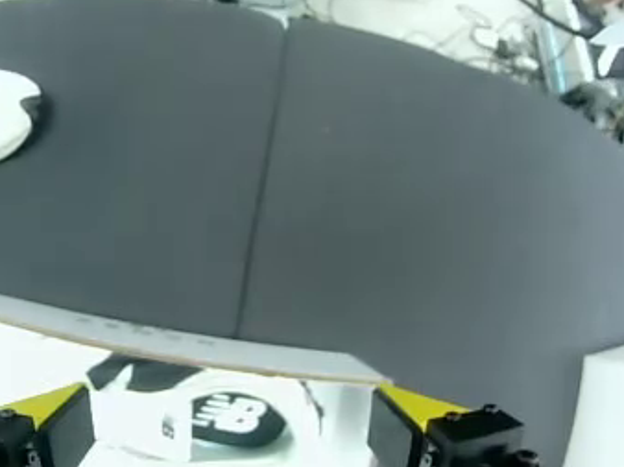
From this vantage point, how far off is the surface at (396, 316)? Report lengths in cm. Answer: 37.8 cm.
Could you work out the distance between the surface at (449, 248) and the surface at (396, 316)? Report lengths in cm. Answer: 9.3 cm.
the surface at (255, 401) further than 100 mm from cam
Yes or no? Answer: Yes.
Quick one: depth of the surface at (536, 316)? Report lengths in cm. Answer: 41.6 cm.
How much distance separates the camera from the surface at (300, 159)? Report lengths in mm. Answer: 375 mm.
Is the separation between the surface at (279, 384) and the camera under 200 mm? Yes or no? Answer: No.
